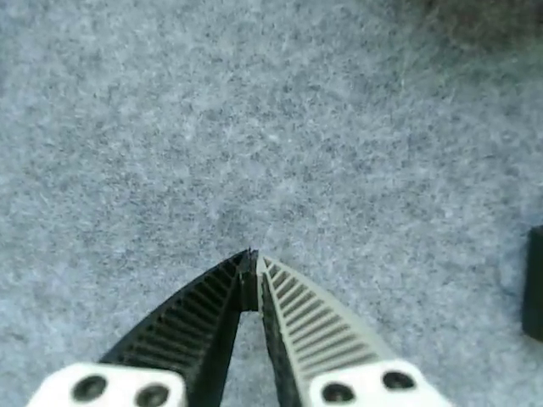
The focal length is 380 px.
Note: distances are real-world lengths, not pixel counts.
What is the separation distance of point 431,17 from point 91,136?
0.115 meters

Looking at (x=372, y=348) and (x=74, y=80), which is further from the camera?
(x=74, y=80)

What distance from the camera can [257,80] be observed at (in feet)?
0.404

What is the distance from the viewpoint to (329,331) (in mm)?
89

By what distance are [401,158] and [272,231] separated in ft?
0.159

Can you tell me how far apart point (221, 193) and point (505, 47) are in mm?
100

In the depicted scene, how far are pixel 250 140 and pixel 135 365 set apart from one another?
0.075m

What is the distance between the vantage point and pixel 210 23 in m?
0.122

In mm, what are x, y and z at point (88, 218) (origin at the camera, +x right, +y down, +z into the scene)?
(-64, 5, 134)

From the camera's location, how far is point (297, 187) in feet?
0.417

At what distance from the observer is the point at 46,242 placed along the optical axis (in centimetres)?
13.6

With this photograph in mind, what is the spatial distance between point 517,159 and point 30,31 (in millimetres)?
164

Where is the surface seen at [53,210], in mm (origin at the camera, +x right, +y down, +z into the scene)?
(-76, 3, 134)

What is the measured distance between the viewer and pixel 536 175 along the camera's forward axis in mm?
121

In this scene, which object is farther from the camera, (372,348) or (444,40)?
(444,40)

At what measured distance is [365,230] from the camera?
0.128 m

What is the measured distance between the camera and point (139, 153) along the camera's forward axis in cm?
12.9

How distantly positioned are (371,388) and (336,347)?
0.015 m

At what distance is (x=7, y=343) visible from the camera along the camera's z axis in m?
0.143

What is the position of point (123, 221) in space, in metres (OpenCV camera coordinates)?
(-0.051, 0.006, 0.133)

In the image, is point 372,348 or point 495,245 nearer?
point 372,348
